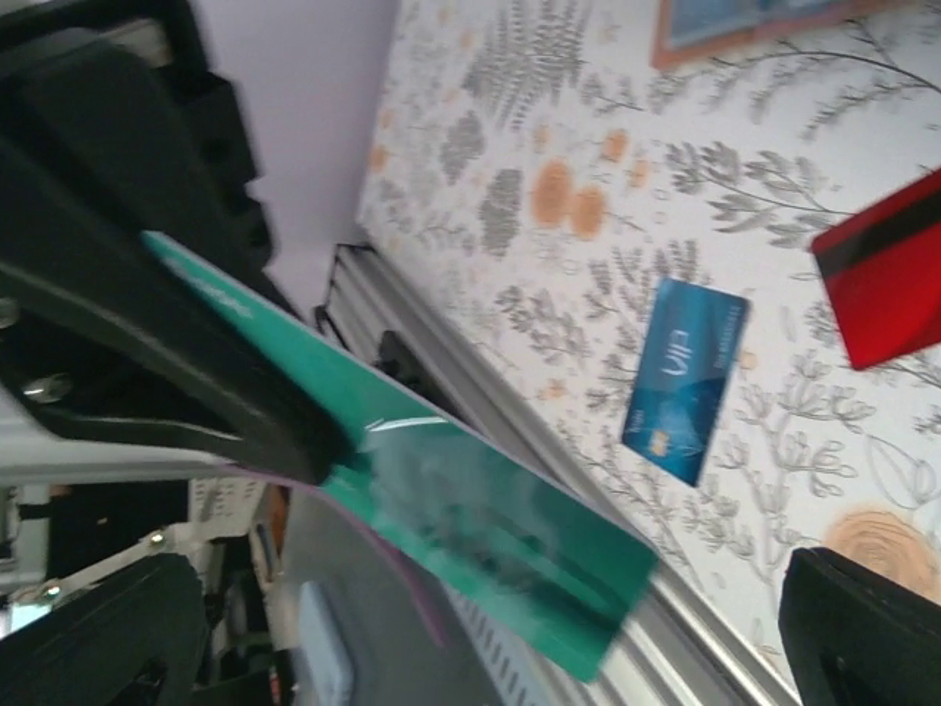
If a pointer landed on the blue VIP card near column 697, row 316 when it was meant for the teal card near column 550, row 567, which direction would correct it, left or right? left
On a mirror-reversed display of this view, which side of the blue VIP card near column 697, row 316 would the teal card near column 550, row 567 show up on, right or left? right
